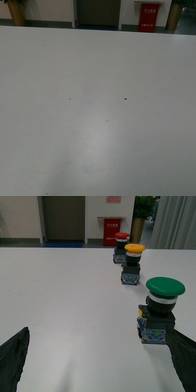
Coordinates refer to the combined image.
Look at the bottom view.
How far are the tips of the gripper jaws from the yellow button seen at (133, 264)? about 25.2 centimeters
